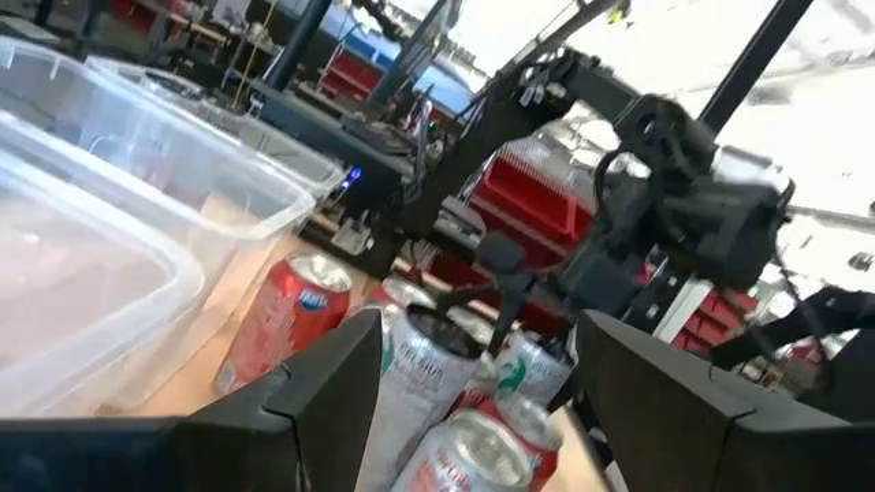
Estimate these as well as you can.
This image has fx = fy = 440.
Determine the vertical component, in the gripper camera image, of the silver can at (533, 373)'s offset from the gripper's pointing line. Round it. That's 15 centimetres down, gripper frame.
How far should the hand move laterally to line up with the red strawberry soda can at (298, 308)? Round it. It comes to 11 centimetres left.
how far forward along the tool axis is the silver can at (533, 373) relative to the finger tips
Round it. Approx. 19 centimetres.
how much further does the gripper need to advance to be level with the red strawberry soda can at (298, 308)
Round it. Around 18 centimetres forward.
To grab the silver can at (533, 373), do I steer left or right? I'd say right.
